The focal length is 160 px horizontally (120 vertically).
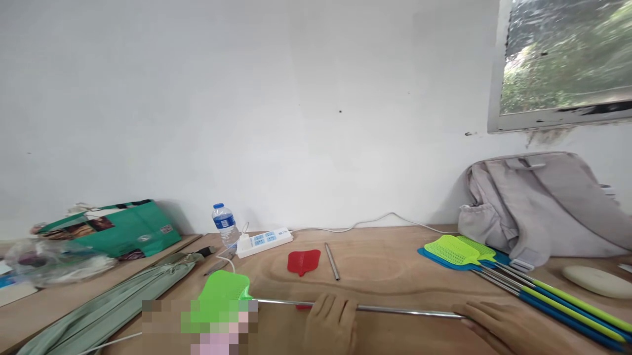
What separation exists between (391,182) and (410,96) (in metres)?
0.380

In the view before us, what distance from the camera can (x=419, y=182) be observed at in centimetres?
58.7

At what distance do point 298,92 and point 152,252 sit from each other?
103.6 centimetres

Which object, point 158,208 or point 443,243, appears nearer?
point 443,243

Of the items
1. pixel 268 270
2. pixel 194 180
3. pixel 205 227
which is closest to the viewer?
pixel 268 270

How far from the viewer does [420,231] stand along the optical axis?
0.591 metres

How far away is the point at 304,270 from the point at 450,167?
65.8cm

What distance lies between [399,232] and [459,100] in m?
0.625

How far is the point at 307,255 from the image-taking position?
1.687 feet

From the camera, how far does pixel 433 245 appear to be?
0.483 meters

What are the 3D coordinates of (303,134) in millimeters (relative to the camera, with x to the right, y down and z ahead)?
(-64, -214, 575)

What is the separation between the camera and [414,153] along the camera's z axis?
562 millimetres

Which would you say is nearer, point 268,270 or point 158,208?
point 268,270

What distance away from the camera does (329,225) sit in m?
0.670

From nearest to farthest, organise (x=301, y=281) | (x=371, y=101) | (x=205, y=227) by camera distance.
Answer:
(x=301, y=281) → (x=371, y=101) → (x=205, y=227)

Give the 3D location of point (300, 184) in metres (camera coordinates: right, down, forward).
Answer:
(-0.082, 0.027, 0.630)

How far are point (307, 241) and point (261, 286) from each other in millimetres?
220

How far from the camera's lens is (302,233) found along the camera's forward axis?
2.173 ft

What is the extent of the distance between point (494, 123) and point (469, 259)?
1.952 feet

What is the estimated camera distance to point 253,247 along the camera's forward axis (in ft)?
1.851

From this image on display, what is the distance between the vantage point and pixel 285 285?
414 millimetres

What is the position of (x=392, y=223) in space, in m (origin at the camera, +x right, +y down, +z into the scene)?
(0.299, 0.245, 0.652)

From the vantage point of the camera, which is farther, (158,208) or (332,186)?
(158,208)
